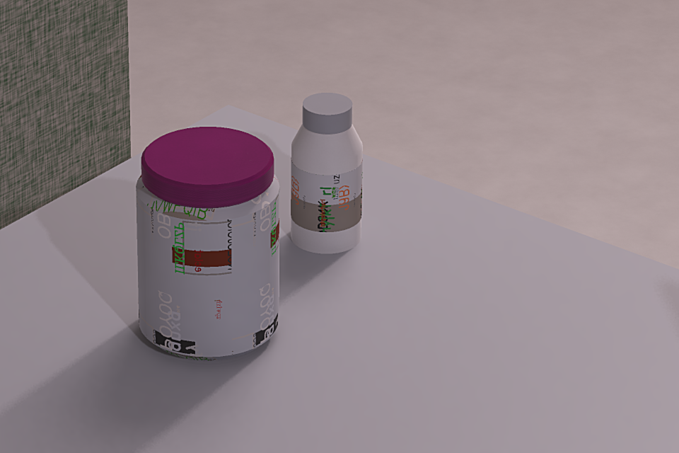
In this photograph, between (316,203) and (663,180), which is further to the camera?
(663,180)

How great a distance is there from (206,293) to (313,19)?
2262 mm

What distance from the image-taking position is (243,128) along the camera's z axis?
200.5 cm

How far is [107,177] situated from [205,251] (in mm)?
250

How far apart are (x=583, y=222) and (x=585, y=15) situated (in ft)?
1.85

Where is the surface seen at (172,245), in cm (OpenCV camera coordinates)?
(-9.3, 1.0, 171.1)

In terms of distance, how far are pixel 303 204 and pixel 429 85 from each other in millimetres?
1958

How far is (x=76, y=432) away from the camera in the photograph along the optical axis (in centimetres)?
168.1

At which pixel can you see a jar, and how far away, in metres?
(208,243), 1.705 metres

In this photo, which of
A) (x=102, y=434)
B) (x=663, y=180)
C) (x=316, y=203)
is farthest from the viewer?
(x=663, y=180)

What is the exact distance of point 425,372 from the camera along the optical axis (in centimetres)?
174.1

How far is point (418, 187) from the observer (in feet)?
6.35

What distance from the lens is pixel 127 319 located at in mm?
1788

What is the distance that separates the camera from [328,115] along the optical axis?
1822 millimetres

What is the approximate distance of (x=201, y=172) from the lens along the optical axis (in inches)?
67.16

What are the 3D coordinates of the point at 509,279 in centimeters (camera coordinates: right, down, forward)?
(10.2, 3.2, 183.5)

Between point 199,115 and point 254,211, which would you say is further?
point 199,115

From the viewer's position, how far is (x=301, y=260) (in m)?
1.85
